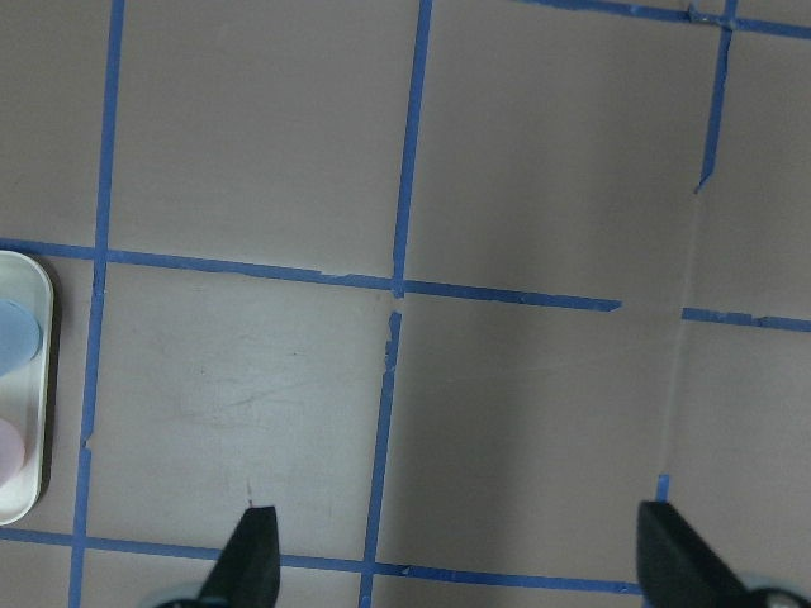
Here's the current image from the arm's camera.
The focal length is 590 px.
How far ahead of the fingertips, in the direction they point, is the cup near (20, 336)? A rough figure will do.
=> 29 centimetres.
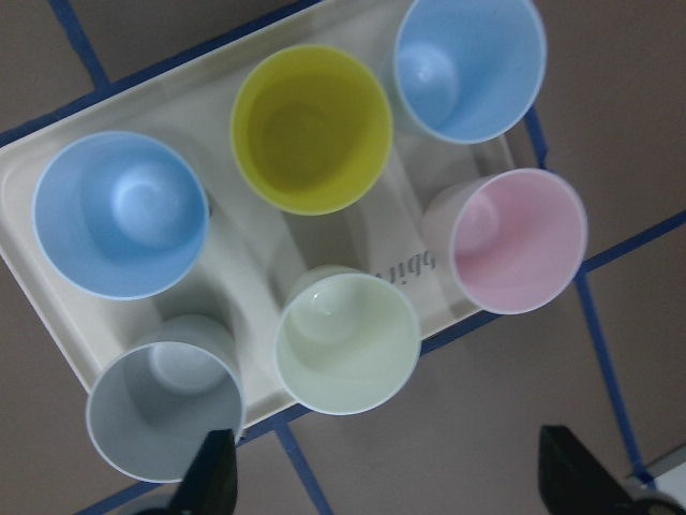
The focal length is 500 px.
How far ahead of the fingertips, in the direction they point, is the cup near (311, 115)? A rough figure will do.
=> 14 centimetres.
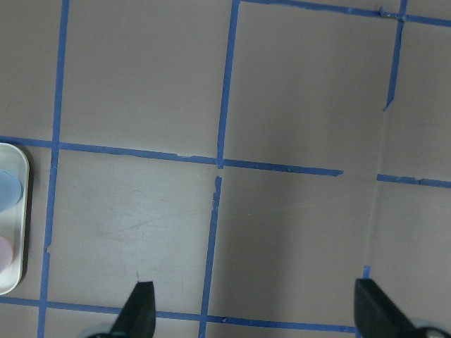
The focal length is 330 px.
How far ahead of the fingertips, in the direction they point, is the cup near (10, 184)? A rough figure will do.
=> 30 centimetres.
